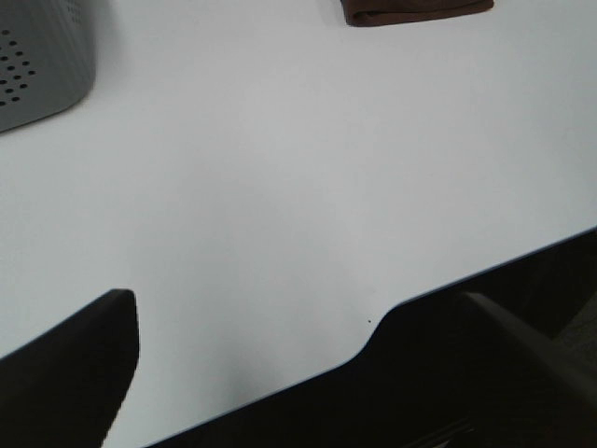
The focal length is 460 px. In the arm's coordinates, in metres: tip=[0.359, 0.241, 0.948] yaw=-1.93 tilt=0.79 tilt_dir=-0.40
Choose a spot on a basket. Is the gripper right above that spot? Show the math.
Basket: at (41, 66)
Spot straight below the gripper: (274, 378)
Error right in the picture ≈ -0.182 m
Error up in the picture ≈ 0.216 m
Picture right, in the arm's axes = (cos(yaw), sin(yaw)) = (cos(-1.93), sin(-1.93)) = (-0.352, -0.936)
Picture up, in the arm's axes = (-sin(yaw), cos(yaw)) = (0.936, -0.352)
Move = error right * picture right + error up * picture up = -0.182 * (-0.352, -0.936) + 0.216 * (0.936, -0.352) = (0.266, 0.094) m
New position = tip + move = (0.359, 0.241) + (0.266, 0.094) = (0.625, 0.335) m
Distance to move = sqrt(0.266^2 + 0.094^2) = 0.282 m
Lined up (within 0.02 m)? 0.282 >= 0.02, so no
